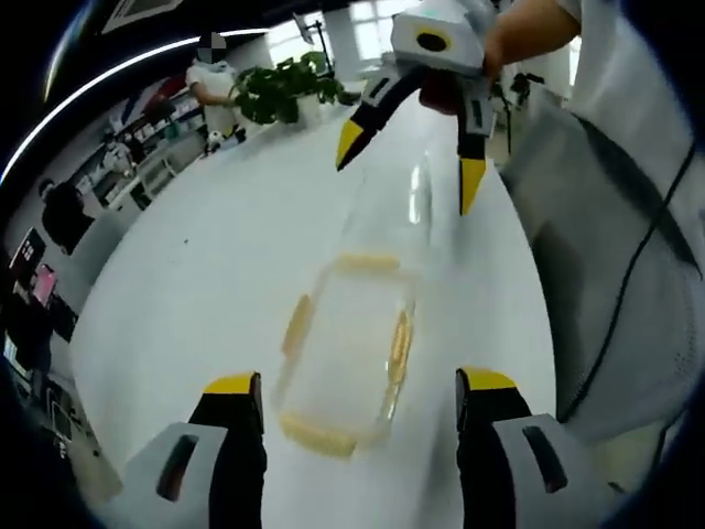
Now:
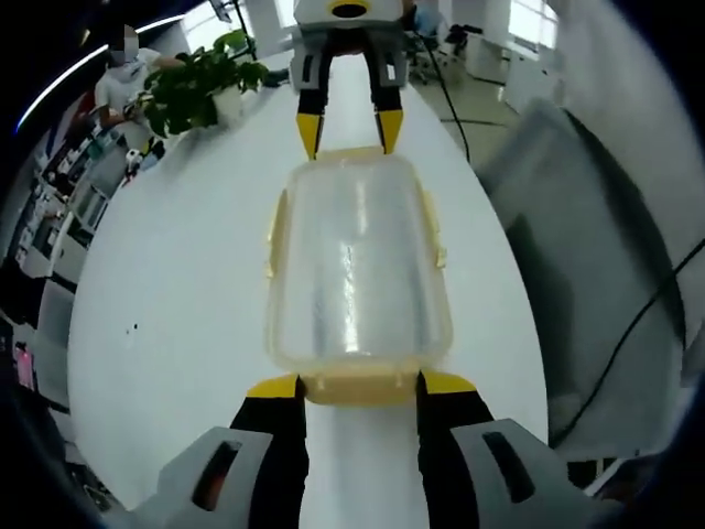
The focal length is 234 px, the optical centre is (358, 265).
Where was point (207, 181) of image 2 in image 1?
[283, 159]
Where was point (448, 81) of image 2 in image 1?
[513, 129]
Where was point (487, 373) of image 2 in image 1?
[490, 307]
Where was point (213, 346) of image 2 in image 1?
[253, 255]
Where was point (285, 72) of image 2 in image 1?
[359, 94]
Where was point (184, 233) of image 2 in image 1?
[255, 187]
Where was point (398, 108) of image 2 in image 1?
moved
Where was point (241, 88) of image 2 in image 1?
[320, 99]
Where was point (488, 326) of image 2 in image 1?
[494, 269]
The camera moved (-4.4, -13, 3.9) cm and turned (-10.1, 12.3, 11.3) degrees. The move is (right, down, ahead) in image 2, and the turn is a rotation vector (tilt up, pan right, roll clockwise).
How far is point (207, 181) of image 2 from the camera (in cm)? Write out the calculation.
Same point in image 1: (283, 159)
Lens distortion: too large to triangulate
Depth ~ 38.6 cm
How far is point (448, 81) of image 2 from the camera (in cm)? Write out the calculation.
Same point in image 1: (513, 129)
Lens distortion: too large to triangulate
Depth ~ 222.9 cm
